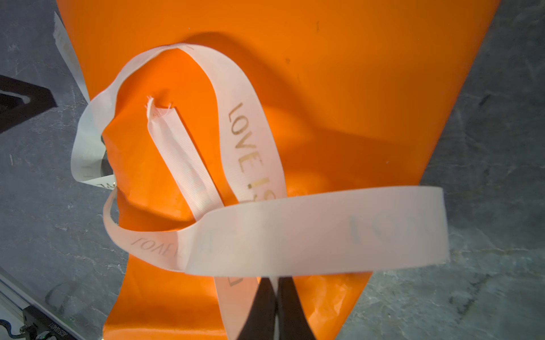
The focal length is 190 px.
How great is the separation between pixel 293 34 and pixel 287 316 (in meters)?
0.111

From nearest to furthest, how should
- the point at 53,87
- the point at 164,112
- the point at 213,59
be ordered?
1. the point at 213,59
2. the point at 164,112
3. the point at 53,87

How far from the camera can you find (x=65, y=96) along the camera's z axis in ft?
0.765

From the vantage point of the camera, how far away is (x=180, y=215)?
5.49 inches

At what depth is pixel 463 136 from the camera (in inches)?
4.21

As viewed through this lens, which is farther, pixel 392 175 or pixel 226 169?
pixel 226 169

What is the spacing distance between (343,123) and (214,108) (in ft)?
0.245

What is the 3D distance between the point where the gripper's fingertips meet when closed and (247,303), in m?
0.042

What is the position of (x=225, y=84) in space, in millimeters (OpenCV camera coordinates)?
(-27, -40, 103)

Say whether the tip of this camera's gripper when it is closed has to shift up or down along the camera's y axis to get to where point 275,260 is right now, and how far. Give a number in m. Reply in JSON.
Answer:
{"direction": "up", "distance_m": 0.017}

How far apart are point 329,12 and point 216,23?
6.2 cm

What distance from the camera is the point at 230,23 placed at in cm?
10.5

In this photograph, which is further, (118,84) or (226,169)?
(118,84)

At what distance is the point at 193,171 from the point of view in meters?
0.126

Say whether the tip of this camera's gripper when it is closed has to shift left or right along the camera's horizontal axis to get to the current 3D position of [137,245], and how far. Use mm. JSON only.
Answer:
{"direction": "left", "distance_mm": 103}

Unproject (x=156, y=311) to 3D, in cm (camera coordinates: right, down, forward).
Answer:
(-9.0, 10.5, 14.4)

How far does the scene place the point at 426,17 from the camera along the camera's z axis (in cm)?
7.7

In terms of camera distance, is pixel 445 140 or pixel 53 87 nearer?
pixel 445 140

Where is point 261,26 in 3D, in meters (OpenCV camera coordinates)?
(-0.007, -0.066, 0.099)

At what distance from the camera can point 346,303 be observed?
104mm

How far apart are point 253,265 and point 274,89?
7.9 centimetres

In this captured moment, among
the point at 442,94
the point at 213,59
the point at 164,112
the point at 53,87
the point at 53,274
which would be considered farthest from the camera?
the point at 53,274

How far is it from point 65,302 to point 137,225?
0.314m

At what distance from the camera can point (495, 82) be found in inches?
3.92

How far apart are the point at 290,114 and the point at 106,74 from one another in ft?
0.493

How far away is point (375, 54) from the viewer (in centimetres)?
8.4

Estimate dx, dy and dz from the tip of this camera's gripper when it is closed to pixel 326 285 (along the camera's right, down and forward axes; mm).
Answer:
(29, 13, 12)
